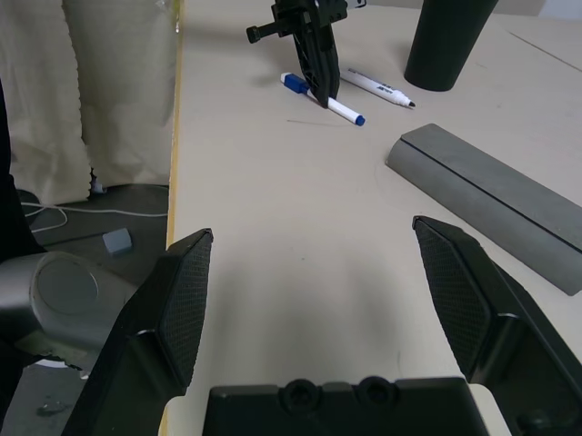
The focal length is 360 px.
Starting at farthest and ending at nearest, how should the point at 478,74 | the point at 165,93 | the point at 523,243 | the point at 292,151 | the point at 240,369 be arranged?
1. the point at 165,93
2. the point at 478,74
3. the point at 292,151
4. the point at 523,243
5. the point at 240,369

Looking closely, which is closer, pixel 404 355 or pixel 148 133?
pixel 404 355

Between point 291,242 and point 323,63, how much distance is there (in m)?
0.197

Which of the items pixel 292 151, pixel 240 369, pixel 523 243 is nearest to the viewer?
pixel 240 369

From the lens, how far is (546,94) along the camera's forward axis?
45.2cm

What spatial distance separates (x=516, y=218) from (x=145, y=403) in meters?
0.242

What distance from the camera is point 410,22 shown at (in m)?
0.592

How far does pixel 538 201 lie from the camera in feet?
0.780

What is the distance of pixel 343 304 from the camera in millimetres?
207

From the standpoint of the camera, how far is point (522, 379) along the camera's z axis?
0.076 meters

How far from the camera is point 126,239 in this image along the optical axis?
3.427 ft

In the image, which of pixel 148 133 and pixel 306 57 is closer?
pixel 306 57

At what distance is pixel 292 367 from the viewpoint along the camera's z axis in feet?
0.583

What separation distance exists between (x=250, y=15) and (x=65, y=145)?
2.533 feet

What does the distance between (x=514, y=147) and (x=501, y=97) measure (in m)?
0.113

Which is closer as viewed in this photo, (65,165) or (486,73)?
(486,73)

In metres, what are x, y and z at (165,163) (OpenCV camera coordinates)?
(-0.402, -0.178, 1.180)

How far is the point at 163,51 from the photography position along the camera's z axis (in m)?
0.937

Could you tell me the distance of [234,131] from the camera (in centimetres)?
30.7

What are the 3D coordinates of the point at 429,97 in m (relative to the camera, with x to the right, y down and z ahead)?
(0.163, -0.137, 0.404)

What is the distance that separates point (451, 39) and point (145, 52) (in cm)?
81.8

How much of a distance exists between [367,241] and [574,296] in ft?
0.449

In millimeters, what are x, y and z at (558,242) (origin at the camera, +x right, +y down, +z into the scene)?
(168, 15, 218)
